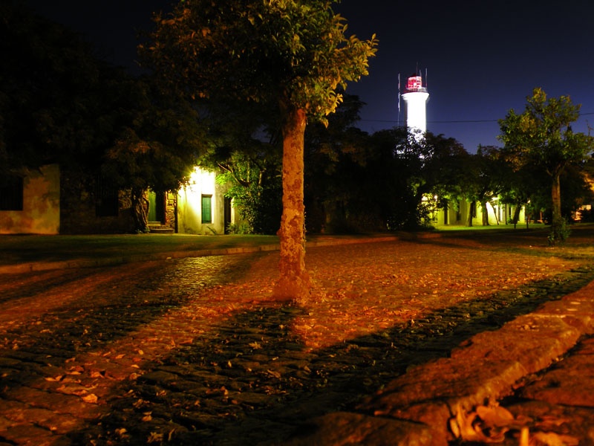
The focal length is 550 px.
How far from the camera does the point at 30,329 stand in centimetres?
607

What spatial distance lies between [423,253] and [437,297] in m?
8.37

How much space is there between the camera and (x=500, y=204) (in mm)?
58000

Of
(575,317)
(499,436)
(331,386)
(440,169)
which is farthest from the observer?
(440,169)

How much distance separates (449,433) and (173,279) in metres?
8.56

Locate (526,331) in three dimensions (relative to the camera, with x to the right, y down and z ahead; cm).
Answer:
(189, 89, 451)

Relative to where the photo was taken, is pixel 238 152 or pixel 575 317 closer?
pixel 575 317

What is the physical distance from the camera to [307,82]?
22.8 feet

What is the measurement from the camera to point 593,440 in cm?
262

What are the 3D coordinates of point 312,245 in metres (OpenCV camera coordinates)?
(0.61, 0.86, 20.78)

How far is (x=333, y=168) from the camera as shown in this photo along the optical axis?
25688mm

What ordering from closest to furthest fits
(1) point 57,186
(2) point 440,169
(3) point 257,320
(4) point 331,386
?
(4) point 331,386, (3) point 257,320, (1) point 57,186, (2) point 440,169

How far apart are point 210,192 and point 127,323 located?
23.5 metres

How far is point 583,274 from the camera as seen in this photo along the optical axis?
414 inches

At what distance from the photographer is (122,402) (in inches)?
145

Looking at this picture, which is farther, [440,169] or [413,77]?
[413,77]

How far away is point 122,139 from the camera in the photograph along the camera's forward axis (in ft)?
61.5

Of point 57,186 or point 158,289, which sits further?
point 57,186

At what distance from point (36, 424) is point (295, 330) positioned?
294 centimetres

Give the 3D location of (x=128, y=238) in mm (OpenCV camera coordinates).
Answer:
(-6774, 613, 22016)

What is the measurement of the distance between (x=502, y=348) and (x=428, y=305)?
3363 mm

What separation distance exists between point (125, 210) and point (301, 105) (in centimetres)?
2061

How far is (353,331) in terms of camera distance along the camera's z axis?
573cm
